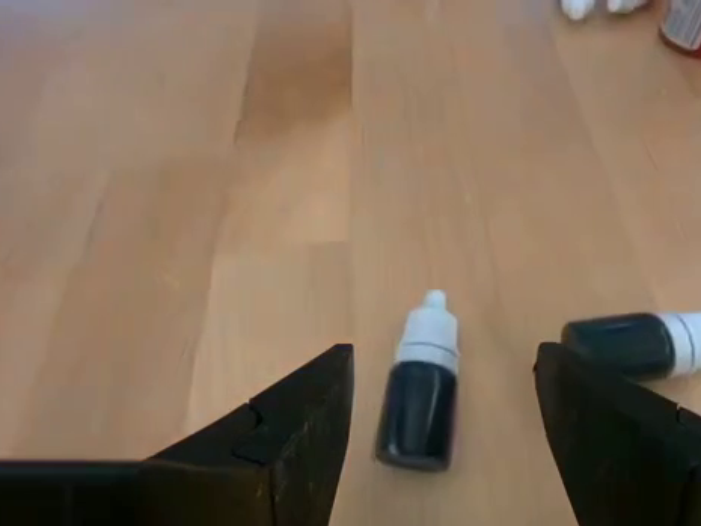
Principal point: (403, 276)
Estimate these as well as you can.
### Please determine the vector pointing from the gripper's fingertips to the small vial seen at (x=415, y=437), with components in meters along the camera axes (x right, y down, z forward).
(-0.007, 0.019, 0.006)

